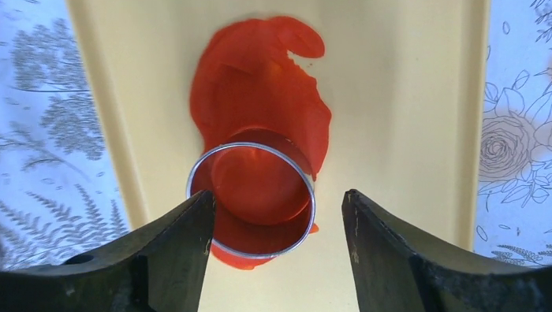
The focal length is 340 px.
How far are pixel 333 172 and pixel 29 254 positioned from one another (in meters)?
0.252

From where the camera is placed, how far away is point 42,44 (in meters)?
0.214

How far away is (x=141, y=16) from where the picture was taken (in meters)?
0.198

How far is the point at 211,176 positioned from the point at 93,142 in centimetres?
8.8

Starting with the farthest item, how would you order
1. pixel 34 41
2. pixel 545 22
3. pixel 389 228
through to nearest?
pixel 34 41, pixel 545 22, pixel 389 228

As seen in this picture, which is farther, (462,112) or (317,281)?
(317,281)

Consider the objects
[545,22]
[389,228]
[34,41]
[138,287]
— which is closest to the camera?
[138,287]

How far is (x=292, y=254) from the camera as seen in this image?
0.237m

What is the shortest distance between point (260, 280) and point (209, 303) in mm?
48

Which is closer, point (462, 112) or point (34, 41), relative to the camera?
point (462, 112)

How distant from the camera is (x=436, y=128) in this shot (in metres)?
0.196

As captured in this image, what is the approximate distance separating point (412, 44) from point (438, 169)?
0.076 m

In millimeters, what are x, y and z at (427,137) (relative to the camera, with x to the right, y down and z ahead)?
(88, -11, 198)

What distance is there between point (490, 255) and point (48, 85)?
31.1 cm

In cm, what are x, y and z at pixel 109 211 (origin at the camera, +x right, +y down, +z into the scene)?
(-12.2, 4.1, 24.9)

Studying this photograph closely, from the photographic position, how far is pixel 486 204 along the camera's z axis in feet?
0.686

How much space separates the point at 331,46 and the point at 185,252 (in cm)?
13.7

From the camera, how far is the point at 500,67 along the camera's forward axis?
0.599 ft

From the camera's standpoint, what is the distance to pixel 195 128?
0.216 meters

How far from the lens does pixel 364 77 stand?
192 mm

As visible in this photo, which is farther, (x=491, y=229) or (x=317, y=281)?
(x=317, y=281)

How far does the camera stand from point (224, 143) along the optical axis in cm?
21.0

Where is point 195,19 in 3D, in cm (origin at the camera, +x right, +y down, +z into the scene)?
(-4.6, -7.8, 19.5)
